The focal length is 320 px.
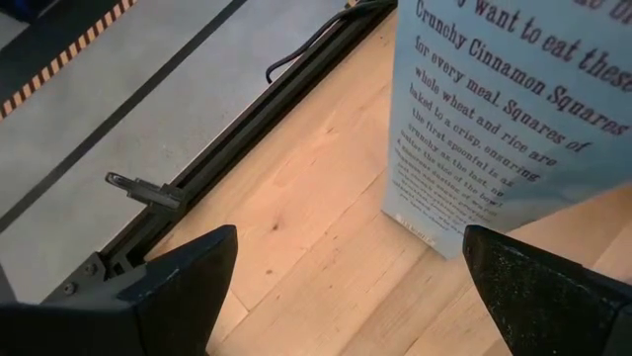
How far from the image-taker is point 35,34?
1804 millimetres

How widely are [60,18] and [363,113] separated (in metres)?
2.34

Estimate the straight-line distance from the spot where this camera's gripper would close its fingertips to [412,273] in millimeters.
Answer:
127

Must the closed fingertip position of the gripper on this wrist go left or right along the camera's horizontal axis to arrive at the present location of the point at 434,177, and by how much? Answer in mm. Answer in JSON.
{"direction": "right", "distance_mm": 34}

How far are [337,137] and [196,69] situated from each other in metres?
1.44

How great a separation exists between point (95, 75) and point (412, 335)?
194.7cm

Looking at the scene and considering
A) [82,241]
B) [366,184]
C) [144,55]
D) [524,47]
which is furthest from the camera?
[144,55]

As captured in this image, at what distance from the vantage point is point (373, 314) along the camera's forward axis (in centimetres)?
21.3

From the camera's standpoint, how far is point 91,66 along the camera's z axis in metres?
1.63

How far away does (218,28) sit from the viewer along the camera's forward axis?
1.54m

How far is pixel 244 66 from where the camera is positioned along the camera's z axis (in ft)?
4.69

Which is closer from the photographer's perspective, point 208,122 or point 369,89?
point 369,89

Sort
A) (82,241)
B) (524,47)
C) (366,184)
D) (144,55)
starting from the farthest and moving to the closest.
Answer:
(144,55) → (82,241) → (366,184) → (524,47)

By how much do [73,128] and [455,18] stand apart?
1.89m

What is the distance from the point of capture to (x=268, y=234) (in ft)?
0.81

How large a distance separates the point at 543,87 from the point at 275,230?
0.21m

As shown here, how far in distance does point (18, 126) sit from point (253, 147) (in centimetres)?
197.2

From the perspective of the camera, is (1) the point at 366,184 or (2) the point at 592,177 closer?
(2) the point at 592,177

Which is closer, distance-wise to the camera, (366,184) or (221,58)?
(366,184)

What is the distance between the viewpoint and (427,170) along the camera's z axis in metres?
0.12

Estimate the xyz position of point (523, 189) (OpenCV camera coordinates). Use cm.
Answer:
(6.0, 0.2, 9.3)

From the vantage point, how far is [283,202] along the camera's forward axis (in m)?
0.25

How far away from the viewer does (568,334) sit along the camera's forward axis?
0.07 metres

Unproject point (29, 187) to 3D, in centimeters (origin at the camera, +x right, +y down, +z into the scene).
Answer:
(-131.9, 2.9, 143.9)

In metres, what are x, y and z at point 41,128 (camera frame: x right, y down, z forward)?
(-1.358, -0.259, 1.550)

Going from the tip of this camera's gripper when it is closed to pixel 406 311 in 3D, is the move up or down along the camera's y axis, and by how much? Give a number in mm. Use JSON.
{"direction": "down", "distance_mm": 66}

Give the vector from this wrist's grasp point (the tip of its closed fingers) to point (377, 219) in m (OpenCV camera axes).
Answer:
(0.033, 0.009, 0.124)
